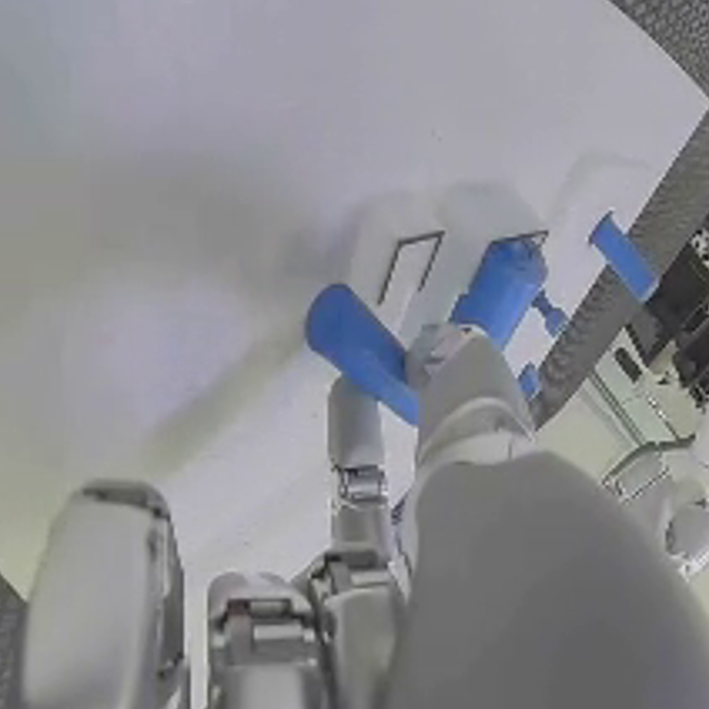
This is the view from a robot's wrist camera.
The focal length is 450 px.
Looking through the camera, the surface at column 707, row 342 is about 59 in away.
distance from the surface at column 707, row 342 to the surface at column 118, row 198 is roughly 81 in
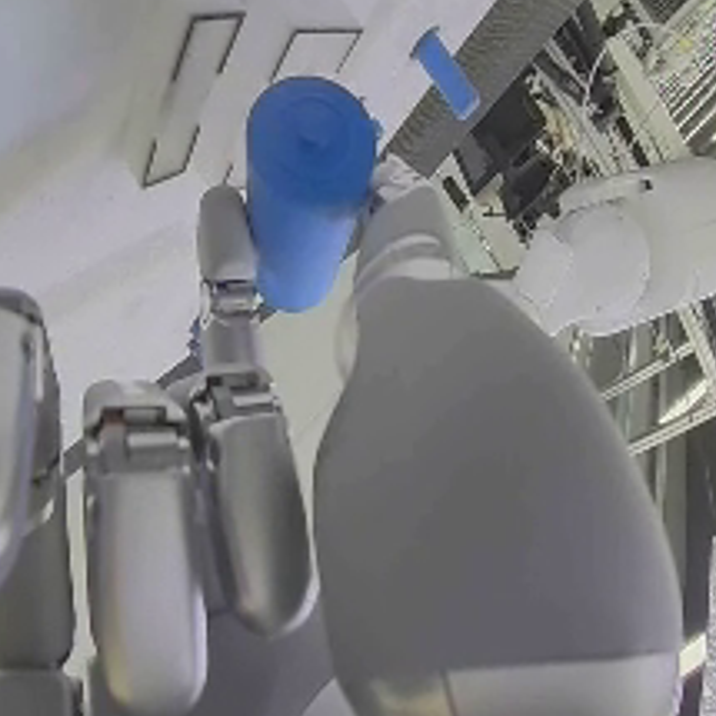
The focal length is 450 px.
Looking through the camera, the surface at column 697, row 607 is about 64 in away.
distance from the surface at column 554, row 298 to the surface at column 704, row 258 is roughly 6 in
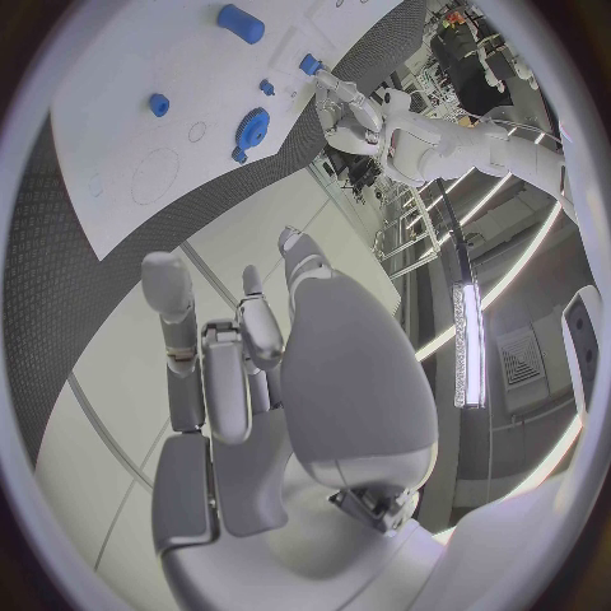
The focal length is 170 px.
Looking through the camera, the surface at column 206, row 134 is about 6 in away.
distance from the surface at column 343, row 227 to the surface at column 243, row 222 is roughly 25 in
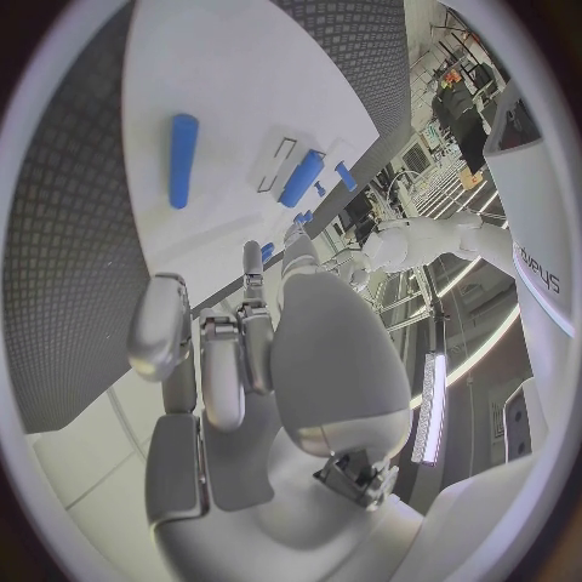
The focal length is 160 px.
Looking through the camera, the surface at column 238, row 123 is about 4 in away.
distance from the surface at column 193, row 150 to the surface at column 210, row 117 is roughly 1 in
